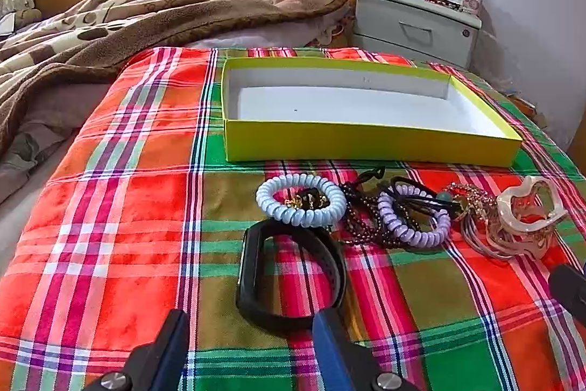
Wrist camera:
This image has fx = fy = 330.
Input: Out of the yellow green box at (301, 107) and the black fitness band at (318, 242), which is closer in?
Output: The black fitness band
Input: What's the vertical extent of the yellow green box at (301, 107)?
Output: 1.3 inches
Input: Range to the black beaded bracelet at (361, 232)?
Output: 7.5 inches
